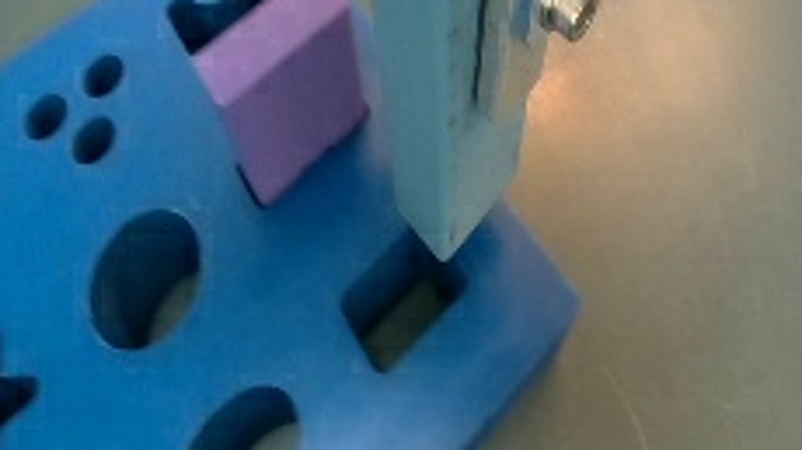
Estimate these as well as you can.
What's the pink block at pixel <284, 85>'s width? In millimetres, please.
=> About 50 mm, judging by the image.
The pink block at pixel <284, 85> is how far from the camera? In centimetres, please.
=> Its depth is about 19.1 cm.
